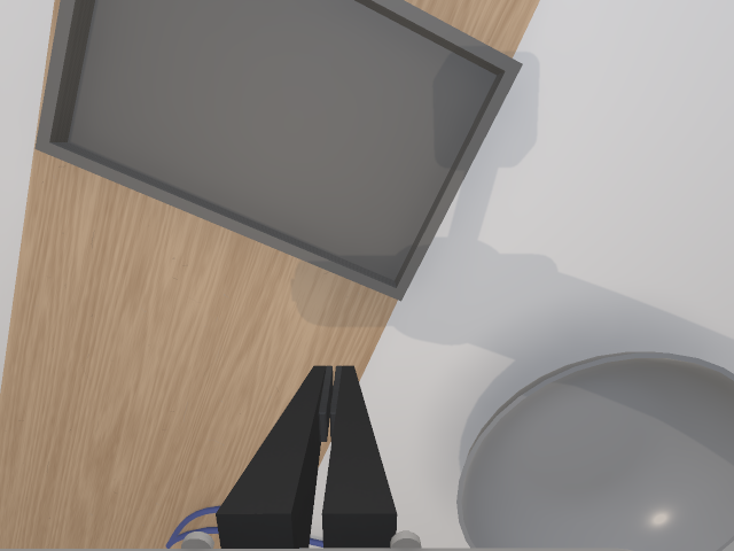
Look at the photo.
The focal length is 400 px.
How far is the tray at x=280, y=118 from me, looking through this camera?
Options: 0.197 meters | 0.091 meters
0.197 meters
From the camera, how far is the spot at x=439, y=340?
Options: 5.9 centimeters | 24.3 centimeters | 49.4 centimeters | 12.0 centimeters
24.3 centimeters
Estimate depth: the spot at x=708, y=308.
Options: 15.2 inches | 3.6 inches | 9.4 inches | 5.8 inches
9.4 inches
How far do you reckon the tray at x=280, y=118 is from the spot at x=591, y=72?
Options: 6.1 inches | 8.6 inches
6.1 inches
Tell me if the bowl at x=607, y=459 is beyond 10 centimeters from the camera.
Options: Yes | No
Yes
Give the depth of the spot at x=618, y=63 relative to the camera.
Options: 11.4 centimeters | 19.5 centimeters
19.5 centimeters
